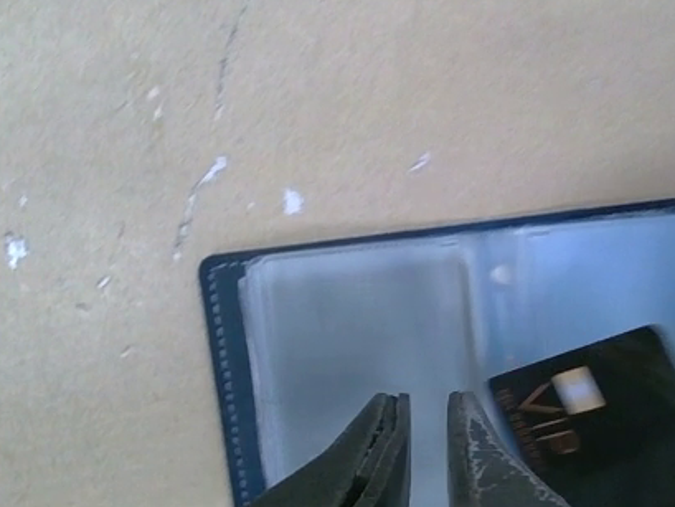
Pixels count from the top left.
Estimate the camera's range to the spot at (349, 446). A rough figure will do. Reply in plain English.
I'd estimate 0.11 meters.
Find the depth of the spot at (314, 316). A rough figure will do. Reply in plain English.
0.20 meters.
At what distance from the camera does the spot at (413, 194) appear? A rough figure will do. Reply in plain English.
The camera is 0.20 meters from the spot at (413, 194).
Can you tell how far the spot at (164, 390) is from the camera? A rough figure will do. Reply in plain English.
It's about 0.20 meters away.
